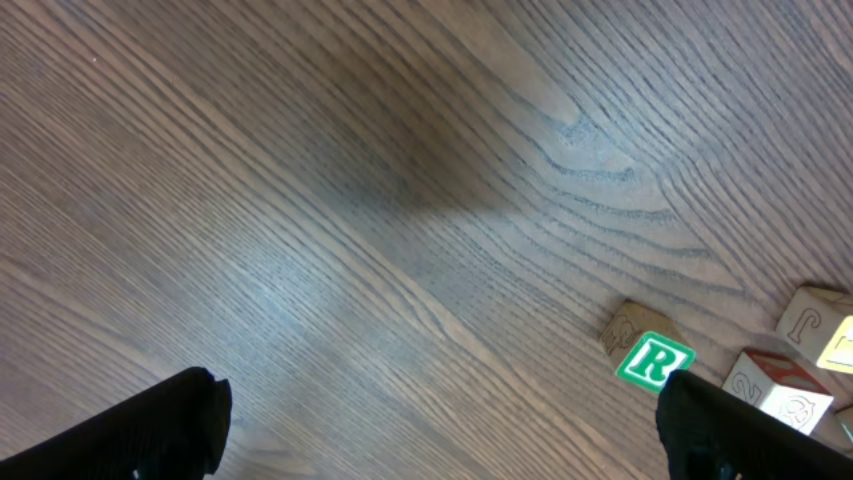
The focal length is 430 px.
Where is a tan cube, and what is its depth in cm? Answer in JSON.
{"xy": [816, 324], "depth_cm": 21.1}
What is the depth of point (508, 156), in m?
0.21
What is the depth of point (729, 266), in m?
0.23
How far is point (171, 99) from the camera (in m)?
0.22
